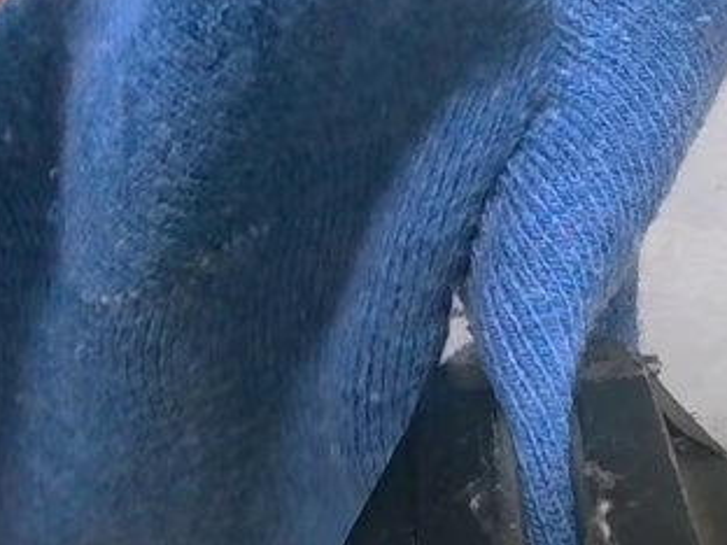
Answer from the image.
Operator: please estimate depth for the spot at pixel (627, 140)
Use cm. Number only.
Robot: 7.7
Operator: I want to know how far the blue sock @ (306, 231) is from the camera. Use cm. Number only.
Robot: 8.0
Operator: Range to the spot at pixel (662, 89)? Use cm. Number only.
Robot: 7.9
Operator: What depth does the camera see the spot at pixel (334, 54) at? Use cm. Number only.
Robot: 6.8
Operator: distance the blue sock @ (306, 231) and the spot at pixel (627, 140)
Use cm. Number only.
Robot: 2.9
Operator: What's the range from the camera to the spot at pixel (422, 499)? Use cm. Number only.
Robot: 7.0
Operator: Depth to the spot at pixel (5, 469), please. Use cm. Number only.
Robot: 10.4
